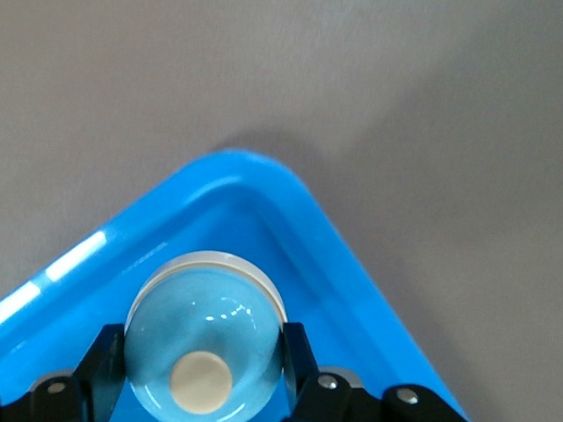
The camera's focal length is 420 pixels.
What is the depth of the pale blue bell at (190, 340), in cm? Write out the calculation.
Actual size ≈ 5.4 cm
Edge pixels: (124, 334), (280, 349)
Size in pixels = √((280 − 124)² + (349 − 334)²) = 157 px
Depth = focal length × actual size ÷ size in pixels = 420 × 5.4 ÷ 157 = 14.4 cm
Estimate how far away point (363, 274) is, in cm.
17.8
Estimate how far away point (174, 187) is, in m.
0.173
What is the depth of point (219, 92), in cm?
20.2
